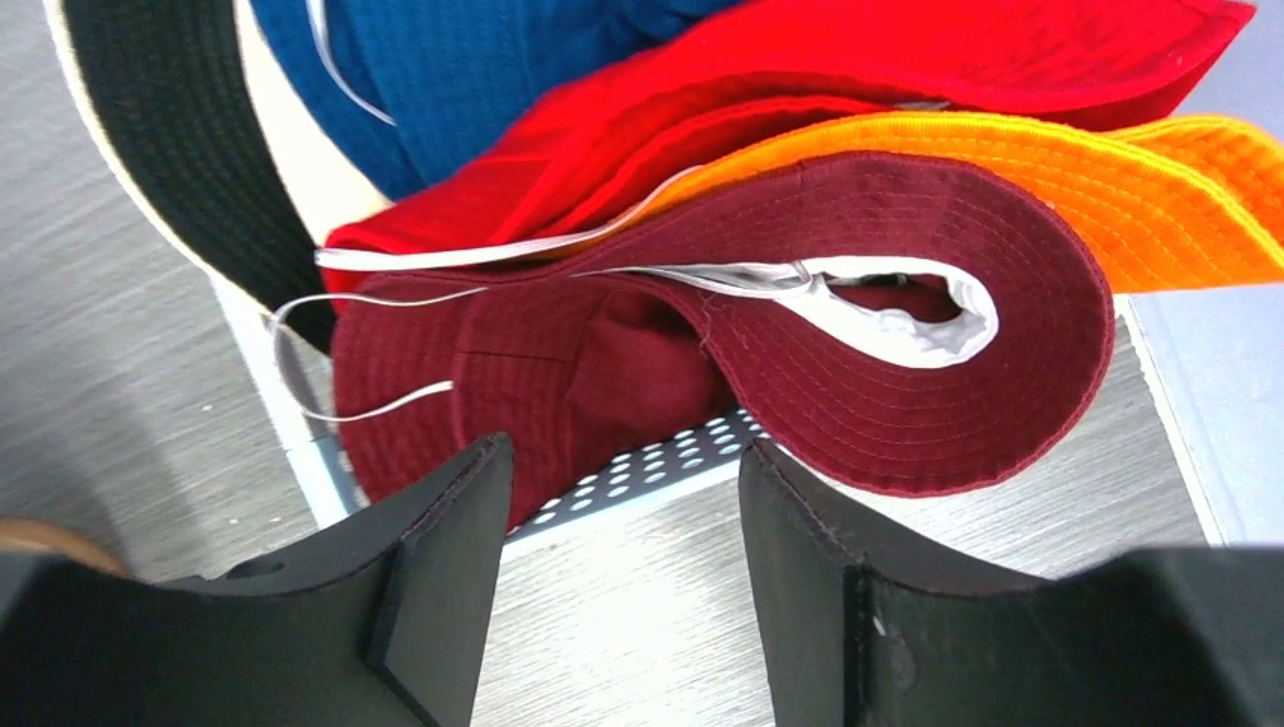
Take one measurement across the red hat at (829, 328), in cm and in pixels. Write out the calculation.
Real size ≈ 23.6 cm
Edges: (334, 362), (1112, 309)
Size in the image = √((1112 − 334)² + (362 − 309)²) = 780 px
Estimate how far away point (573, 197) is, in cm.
16.7
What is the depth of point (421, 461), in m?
0.256
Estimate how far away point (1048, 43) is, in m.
0.172
